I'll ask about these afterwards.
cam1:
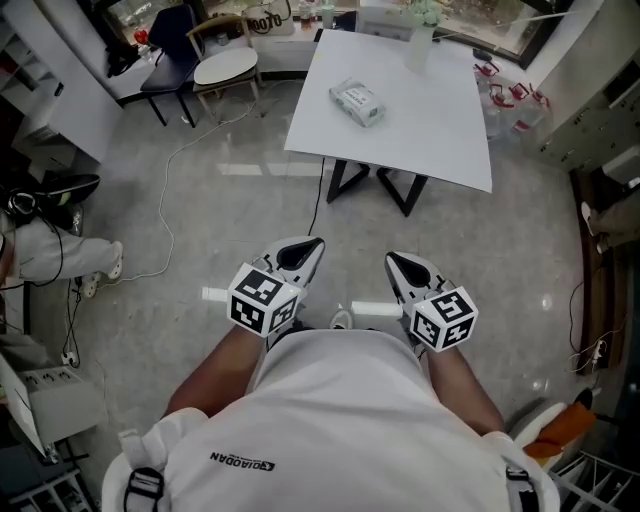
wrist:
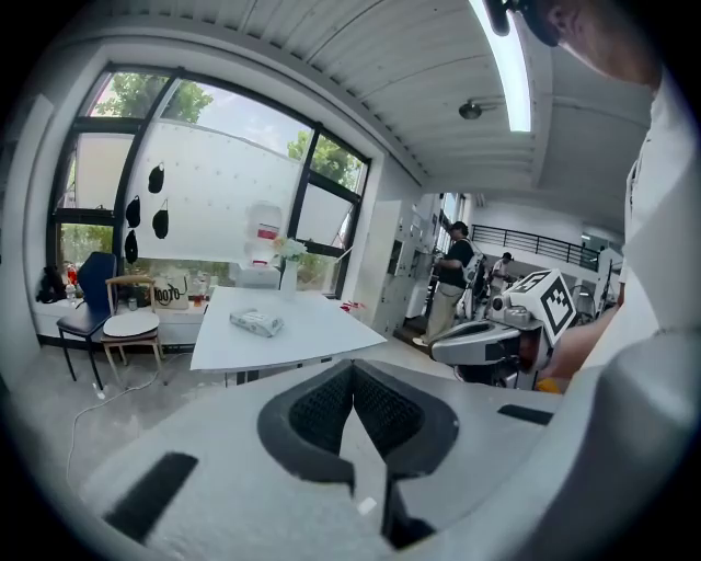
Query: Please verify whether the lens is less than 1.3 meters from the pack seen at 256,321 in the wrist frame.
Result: Yes.
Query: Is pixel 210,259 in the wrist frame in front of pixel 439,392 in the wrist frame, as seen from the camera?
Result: No.
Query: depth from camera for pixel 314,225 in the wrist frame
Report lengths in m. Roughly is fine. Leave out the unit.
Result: 2.0
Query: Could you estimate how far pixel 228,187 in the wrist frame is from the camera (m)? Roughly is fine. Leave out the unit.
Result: 1.3
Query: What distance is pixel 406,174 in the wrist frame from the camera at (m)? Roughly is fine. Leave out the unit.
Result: 2.5
